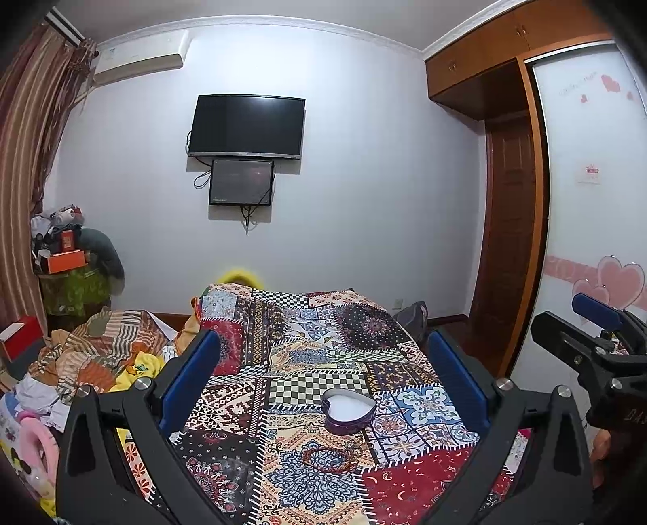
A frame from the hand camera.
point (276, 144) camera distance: 1.42m
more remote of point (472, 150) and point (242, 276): Point (472, 150)
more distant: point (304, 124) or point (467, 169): Point (467, 169)
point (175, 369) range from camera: 0.07m
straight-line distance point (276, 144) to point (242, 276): 0.89m
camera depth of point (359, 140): 1.61m
